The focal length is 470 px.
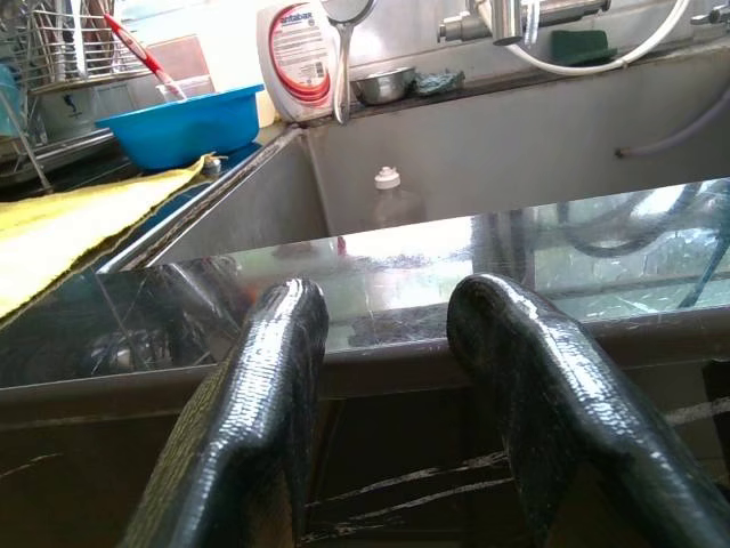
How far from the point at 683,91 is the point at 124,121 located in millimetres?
592

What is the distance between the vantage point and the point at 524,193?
587 mm

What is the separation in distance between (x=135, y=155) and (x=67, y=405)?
0.371 metres

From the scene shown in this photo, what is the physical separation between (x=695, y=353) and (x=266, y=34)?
550 mm

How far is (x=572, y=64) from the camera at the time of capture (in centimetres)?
51.9

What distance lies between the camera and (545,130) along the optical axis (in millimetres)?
550

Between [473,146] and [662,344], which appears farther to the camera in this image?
[473,146]

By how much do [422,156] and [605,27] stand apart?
0.260m

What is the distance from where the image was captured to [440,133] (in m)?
0.560

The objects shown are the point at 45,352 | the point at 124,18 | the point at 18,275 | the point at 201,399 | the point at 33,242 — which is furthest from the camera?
the point at 124,18

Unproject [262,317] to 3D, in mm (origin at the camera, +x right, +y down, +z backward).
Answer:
(-18, 8, -78)

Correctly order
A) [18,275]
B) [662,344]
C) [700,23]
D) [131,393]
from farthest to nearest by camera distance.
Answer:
1. [700,23]
2. [18,275]
3. [131,393]
4. [662,344]

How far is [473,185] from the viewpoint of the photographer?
58.6cm

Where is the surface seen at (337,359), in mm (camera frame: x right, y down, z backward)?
(-8, 23, -117)

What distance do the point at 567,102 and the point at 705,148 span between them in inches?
6.98

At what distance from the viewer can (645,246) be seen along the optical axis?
0.136 metres

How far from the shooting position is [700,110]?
528 mm

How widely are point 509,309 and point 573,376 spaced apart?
0.018 m

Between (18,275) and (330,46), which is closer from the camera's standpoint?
(18,275)

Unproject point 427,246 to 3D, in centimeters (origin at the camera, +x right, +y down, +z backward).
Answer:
(2.0, -0.8, -16.6)

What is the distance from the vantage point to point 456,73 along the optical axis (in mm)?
543

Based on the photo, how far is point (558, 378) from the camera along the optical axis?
6.1 cm

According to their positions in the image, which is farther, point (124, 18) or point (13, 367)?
point (124, 18)
